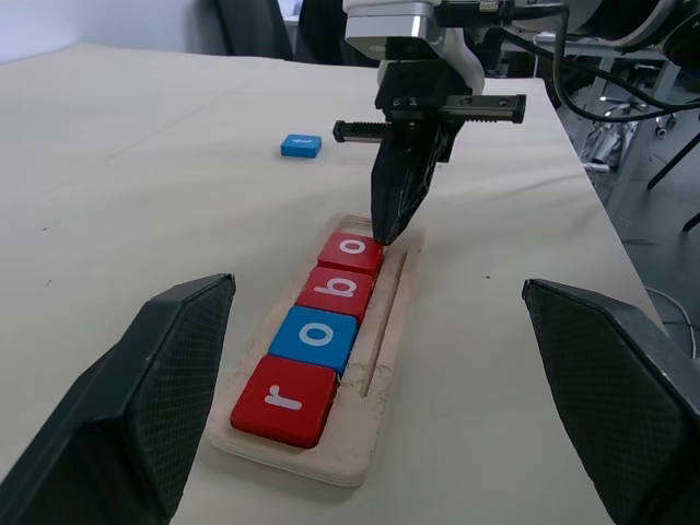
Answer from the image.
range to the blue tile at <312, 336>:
178 millimeters
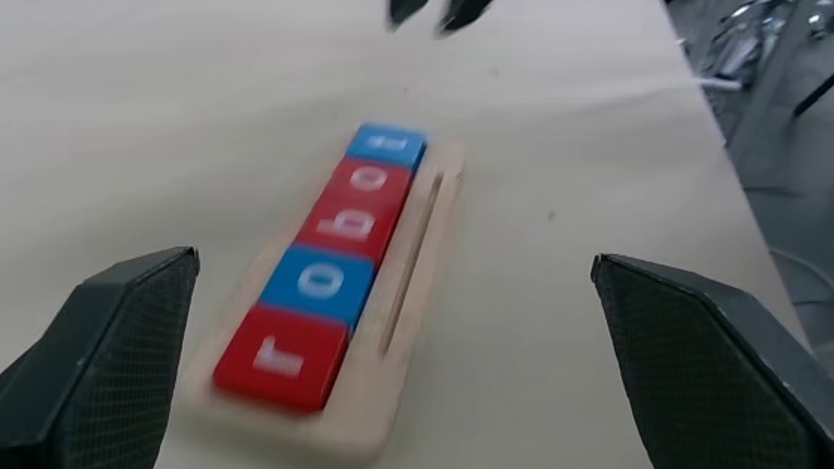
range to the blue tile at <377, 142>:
275 millimeters
